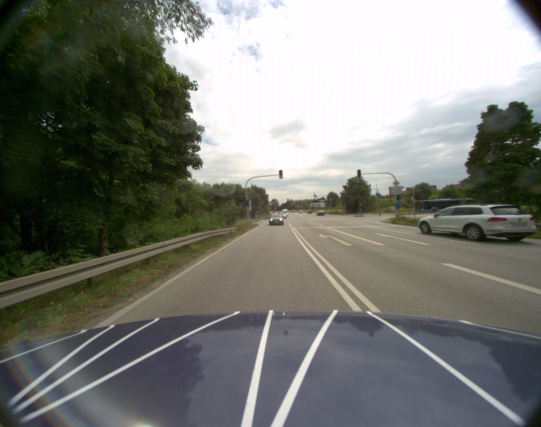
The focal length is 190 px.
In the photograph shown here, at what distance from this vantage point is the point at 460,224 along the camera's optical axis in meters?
9.38

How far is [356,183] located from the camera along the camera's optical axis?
53.0m

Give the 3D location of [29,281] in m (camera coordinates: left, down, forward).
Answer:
(5.81, 1.58, 4.56)

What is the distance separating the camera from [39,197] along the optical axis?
6729 mm

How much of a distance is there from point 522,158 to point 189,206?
3077 centimetres

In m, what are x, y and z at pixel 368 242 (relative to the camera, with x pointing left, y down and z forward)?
(-5.13, 1.39, 10.01)

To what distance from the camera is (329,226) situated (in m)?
20.1

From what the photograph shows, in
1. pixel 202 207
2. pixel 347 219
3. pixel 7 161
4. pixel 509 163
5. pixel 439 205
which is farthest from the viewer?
pixel 439 205

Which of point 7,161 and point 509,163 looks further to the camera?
point 509,163

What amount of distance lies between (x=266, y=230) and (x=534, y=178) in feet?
78.2

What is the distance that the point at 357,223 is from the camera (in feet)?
79.0

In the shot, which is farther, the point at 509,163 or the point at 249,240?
the point at 509,163

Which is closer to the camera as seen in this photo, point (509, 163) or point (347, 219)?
point (509, 163)

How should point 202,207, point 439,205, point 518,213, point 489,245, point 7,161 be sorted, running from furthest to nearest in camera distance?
point 439,205 > point 202,207 > point 489,245 > point 518,213 > point 7,161

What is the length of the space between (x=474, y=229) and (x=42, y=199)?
57.8 ft

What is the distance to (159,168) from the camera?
873 cm

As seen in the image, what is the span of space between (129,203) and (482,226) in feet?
47.4

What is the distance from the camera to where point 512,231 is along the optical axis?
730 centimetres

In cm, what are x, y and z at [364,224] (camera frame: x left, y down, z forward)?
(-1072, 102, 2183)

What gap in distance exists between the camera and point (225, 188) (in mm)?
55039

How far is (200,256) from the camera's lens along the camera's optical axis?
23.4 feet

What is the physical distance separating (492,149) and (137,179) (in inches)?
1127

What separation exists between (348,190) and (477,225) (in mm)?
47657
